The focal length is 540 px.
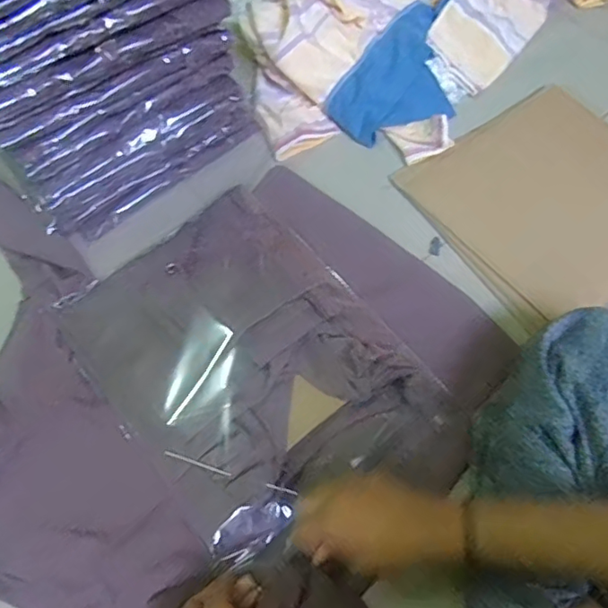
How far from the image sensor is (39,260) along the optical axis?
1.987ft

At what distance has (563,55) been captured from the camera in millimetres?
766

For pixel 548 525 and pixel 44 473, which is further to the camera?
pixel 44 473

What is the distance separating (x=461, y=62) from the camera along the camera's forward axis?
0.72m

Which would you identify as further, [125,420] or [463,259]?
[463,259]

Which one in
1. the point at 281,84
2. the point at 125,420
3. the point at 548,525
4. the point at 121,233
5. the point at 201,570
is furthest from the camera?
the point at 281,84

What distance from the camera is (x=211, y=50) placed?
1.879 feet

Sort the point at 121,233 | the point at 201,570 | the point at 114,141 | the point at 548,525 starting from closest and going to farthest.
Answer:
1. the point at 548,525
2. the point at 201,570
3. the point at 114,141
4. the point at 121,233

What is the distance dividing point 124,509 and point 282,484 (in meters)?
0.15

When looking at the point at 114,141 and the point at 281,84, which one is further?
the point at 281,84

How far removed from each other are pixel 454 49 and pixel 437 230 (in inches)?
10.99

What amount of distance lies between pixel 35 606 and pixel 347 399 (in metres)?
0.33

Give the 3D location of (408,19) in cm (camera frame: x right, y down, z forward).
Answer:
(14.5, -39.5, 74.5)

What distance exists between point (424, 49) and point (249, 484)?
0.59 m

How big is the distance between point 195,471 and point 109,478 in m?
0.09

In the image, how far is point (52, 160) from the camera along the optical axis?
543 millimetres

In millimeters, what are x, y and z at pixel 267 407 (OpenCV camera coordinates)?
(-35, 100, 517)

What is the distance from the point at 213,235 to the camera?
1.929 ft

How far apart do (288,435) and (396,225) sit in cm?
28.1

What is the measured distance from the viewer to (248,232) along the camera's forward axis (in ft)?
1.95

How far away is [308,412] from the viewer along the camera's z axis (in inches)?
20.43

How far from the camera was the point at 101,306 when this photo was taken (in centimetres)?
57.5

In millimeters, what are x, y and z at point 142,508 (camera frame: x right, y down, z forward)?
(-149, 188, 493)
